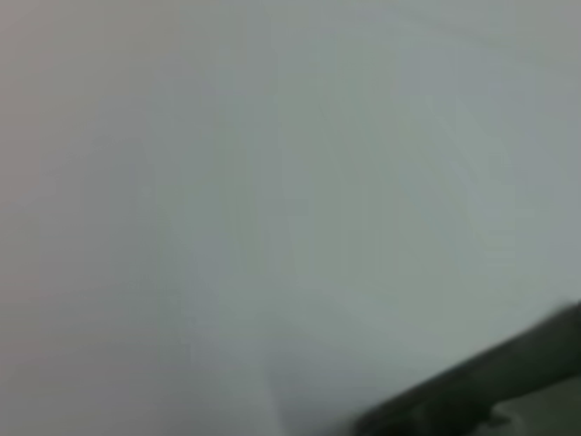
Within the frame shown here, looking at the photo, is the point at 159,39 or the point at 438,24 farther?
the point at 438,24

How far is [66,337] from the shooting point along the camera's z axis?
0.20 meters

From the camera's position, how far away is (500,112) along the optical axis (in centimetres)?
43.2

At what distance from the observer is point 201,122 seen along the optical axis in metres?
0.28

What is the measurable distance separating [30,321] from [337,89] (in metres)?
0.18

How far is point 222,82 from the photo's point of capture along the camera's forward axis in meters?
0.30

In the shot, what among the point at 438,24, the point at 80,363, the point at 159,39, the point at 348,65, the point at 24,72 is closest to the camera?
the point at 80,363

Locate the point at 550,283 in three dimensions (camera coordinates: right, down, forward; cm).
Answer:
(11.4, 2.9, 37.3)

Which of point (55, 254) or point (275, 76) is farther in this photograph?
point (275, 76)

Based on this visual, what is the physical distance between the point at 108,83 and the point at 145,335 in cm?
8.4

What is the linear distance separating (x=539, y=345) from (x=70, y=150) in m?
0.20

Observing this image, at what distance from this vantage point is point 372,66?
372 millimetres

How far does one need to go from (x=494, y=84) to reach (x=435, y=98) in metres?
0.07

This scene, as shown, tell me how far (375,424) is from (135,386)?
8.1 cm

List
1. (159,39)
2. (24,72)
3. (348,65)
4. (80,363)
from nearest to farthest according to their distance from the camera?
(80,363) → (24,72) → (159,39) → (348,65)

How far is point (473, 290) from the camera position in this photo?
330 mm

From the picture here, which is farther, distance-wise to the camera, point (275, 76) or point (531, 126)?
point (531, 126)

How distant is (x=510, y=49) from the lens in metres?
0.48

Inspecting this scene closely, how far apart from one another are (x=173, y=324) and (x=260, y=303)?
0.03 m

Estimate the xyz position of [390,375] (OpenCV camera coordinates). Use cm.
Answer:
(3.2, 5.0, 27.2)

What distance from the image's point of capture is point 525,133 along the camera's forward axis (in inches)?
17.26

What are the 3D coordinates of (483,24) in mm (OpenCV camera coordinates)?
(106, -106, 477)

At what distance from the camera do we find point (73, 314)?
0.687 ft
